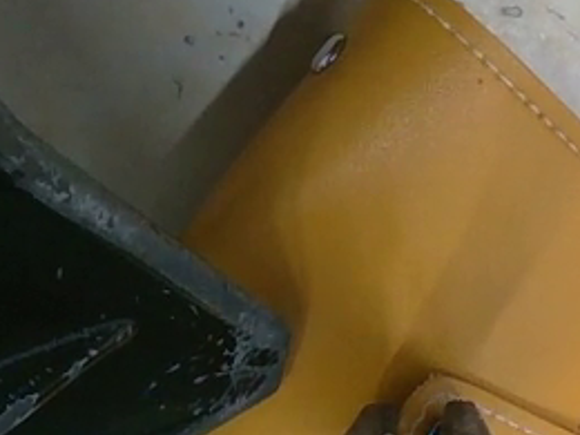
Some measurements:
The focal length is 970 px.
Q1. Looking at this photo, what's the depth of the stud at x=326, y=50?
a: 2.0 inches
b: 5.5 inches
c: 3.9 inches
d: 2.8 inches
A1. b

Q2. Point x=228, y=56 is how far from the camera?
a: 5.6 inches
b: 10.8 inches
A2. a

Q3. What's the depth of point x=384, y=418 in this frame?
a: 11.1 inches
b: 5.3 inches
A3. b

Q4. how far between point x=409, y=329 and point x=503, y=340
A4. 0.6 inches.

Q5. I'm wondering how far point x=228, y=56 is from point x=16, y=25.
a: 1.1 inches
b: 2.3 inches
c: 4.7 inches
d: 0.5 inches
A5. a

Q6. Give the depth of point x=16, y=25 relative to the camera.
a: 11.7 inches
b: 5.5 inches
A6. b

